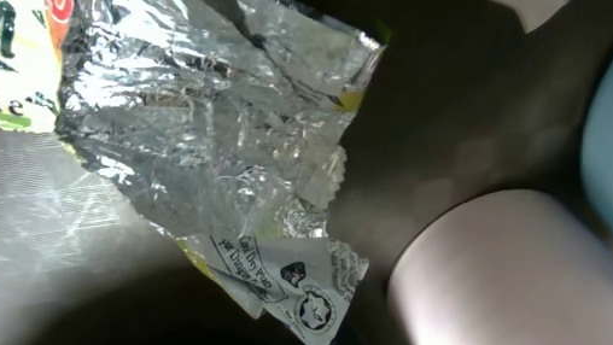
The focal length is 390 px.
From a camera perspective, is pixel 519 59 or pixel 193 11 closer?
pixel 193 11

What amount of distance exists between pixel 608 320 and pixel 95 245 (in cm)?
13.3

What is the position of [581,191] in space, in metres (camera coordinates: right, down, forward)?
(0.096, 0.007, 0.134)

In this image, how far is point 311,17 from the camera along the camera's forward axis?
0.277 feet

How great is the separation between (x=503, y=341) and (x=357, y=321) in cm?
6.6

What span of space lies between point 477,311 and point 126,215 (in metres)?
0.10

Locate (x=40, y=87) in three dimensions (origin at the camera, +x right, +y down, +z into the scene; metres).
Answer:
(-0.053, -0.017, 0.080)

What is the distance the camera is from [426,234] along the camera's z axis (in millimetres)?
129

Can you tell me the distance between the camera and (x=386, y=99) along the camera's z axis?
0.11m

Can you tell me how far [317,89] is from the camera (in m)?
0.09

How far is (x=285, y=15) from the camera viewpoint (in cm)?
8.3

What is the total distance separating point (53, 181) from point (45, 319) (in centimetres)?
5.3

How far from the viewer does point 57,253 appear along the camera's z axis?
0.11m

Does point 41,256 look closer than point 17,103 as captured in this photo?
No

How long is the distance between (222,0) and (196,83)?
0.02 m

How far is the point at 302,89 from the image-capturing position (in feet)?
0.28

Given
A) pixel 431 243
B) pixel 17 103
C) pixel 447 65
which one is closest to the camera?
pixel 17 103

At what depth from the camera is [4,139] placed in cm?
9.5

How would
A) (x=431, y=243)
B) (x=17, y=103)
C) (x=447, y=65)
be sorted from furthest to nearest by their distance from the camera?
1. (x=431, y=243)
2. (x=447, y=65)
3. (x=17, y=103)

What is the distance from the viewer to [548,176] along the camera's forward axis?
12.8cm

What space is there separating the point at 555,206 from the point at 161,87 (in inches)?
4.59

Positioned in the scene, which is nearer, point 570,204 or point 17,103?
point 17,103

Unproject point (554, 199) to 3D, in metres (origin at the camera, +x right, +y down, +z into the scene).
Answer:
(0.084, 0.009, 0.130)
